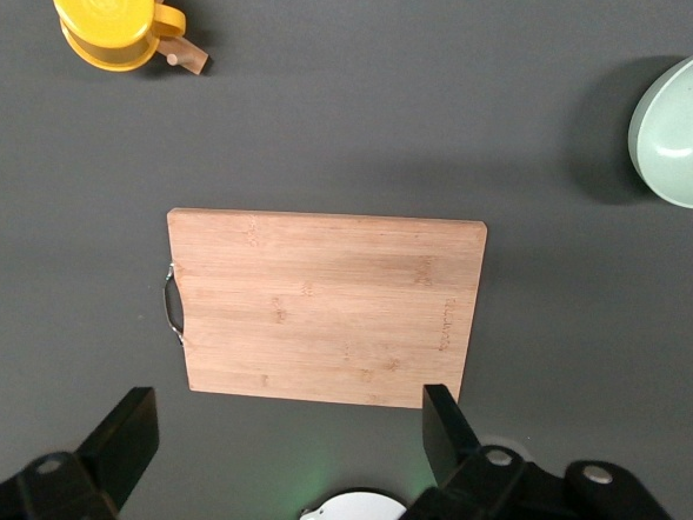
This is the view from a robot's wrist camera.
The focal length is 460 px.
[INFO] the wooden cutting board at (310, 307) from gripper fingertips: 34.1 centimetres
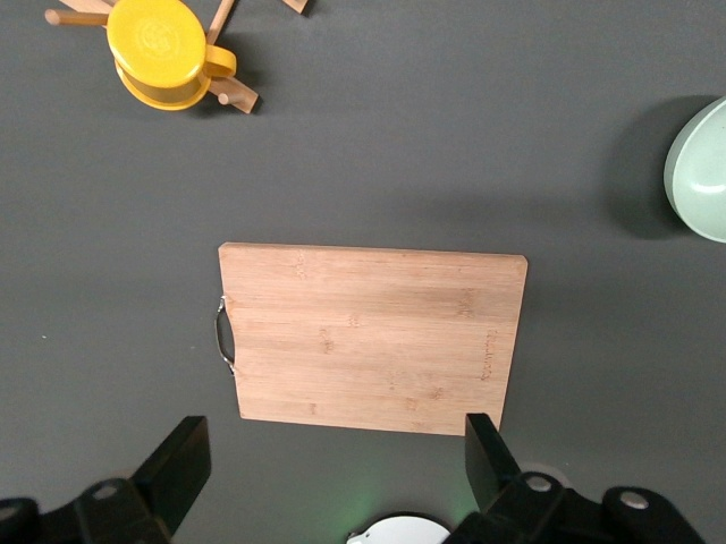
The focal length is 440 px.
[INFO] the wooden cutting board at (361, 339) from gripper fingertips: 34.0 centimetres
